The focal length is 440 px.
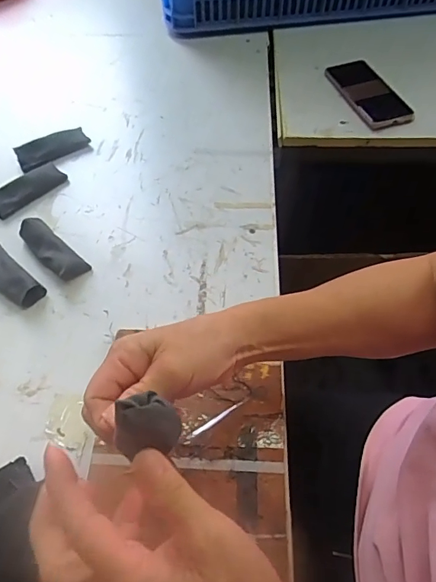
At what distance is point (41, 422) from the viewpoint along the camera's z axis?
17.72 inches

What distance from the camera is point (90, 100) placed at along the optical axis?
72.2 cm

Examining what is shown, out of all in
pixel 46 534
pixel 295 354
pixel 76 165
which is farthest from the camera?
pixel 76 165

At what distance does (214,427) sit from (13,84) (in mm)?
673

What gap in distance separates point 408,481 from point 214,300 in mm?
269

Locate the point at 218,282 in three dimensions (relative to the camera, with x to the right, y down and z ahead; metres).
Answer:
(0.000, -0.010, 0.533)

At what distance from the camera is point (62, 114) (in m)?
0.720

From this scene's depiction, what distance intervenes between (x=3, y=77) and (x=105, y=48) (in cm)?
19.5

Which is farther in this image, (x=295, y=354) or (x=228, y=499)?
(x=228, y=499)

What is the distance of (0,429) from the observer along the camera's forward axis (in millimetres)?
446

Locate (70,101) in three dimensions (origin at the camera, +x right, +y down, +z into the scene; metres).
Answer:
(-0.244, -0.314, 0.730)

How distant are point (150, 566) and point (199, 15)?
856mm

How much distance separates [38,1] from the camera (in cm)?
89.9

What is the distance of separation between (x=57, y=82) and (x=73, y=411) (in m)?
0.577

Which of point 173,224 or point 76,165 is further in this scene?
point 76,165

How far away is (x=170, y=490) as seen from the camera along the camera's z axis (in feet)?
0.725

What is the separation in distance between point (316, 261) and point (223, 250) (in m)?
0.363

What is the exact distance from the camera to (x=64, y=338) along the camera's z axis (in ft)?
1.632

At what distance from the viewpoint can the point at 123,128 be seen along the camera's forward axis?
695 mm

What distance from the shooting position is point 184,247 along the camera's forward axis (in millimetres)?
564

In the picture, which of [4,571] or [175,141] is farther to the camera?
[175,141]

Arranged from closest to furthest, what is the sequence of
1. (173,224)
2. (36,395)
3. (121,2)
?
(36,395)
(173,224)
(121,2)

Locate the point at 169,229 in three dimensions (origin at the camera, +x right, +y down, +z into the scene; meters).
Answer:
(-0.064, -0.081, 0.580)
